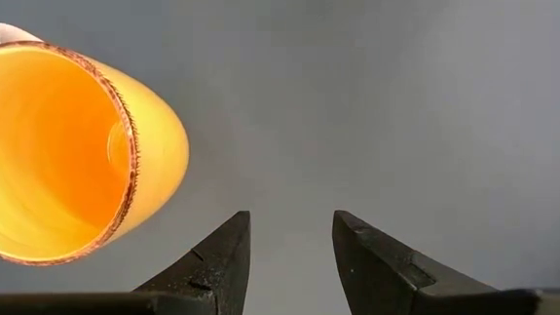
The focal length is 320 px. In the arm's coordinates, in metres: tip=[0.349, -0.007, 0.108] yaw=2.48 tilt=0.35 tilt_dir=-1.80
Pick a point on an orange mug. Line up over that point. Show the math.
Orange mug: pixel (53, 156)
Where the gripper would land: (311, 196)
Offset right in the picture ~ -0.138 m
Offset up in the picture ~ 0.027 m
Picture right, in the arm's axes = (cos(yaw), sin(yaw)) = (cos(2.48), sin(2.48)) = (-0.789, 0.614)
Picture up, in the arm's axes = (-sin(yaw), cos(yaw)) = (-0.614, -0.789)
Move = offset right * picture right + offset up * picture up = -0.138 * (-0.789, 0.614) + 0.027 * (-0.614, -0.789) = (0.092, -0.106) m
Target = tip + move = (0.349, -0.007) + (0.092, -0.106) = (0.441, -0.113) m
Length of the move = sqrt(0.092**2 + (-0.106)**2) = 0.140 m
Lined up to begin with (within 0.02 m)? 0.140 >= 0.02, so no
